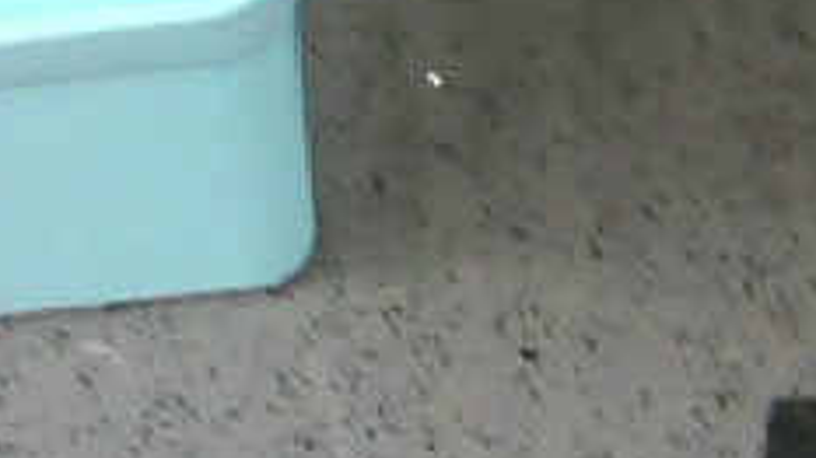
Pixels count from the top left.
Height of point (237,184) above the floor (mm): 50
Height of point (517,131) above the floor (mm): 0
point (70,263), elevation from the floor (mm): 26
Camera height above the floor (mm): 313
